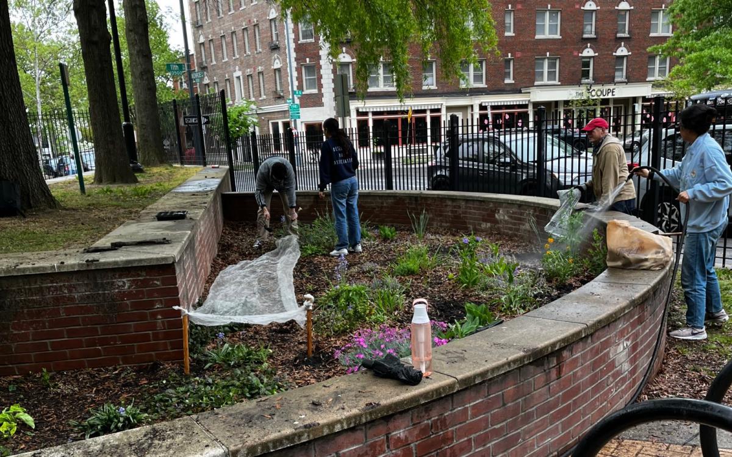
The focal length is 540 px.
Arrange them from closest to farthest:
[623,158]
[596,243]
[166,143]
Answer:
[596,243]
[623,158]
[166,143]

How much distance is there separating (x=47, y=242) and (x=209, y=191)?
3.28 meters

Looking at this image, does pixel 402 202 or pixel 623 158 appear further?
pixel 402 202

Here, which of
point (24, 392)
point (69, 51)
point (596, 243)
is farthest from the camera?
point (69, 51)

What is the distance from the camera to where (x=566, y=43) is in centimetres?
3719

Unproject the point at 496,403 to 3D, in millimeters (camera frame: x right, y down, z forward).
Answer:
(653, 872, 2705)

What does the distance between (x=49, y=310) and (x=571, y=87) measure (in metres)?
39.2

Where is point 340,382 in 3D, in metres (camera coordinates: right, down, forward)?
(-0.12, 0.73, 2.55)

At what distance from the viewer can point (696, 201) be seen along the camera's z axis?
4.44 meters

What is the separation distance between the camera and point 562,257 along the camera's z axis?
17.5ft

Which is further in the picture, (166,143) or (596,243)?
(166,143)

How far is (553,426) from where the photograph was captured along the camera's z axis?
3014 mm

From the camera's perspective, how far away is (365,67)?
1086 cm

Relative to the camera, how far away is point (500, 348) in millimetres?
2824

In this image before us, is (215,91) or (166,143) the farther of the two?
(215,91)

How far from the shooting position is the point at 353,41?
11.1 meters

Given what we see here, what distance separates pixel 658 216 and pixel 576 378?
22.1ft

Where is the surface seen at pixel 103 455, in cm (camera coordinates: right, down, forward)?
(-99, 86, 204)

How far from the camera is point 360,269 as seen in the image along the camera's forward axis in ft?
21.1

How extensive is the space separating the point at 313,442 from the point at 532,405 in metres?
1.29

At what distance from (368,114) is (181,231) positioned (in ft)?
107

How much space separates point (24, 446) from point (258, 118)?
125 ft

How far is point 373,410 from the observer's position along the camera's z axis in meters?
2.27
